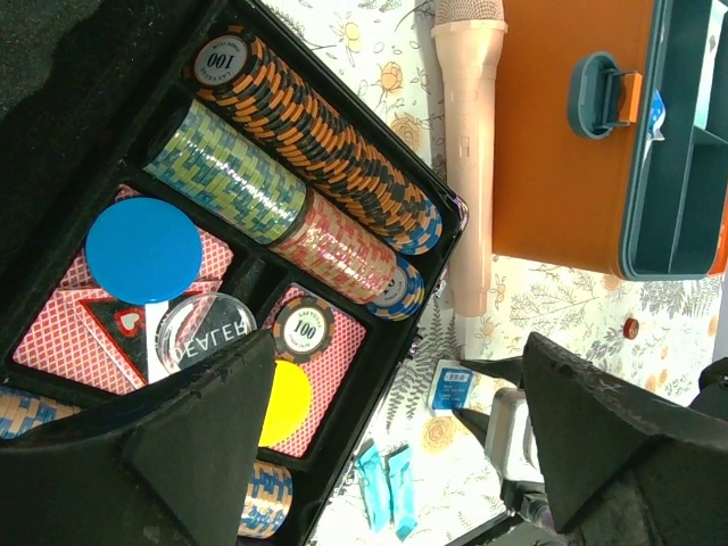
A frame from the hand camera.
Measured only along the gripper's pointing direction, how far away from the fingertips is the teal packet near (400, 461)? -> around 5.4 centimeters
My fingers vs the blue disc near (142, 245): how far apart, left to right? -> left: 11.7 centimeters
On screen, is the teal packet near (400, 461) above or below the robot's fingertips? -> below
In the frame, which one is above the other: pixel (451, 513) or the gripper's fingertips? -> the gripper's fingertips
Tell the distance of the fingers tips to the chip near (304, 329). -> around 14.6 centimeters
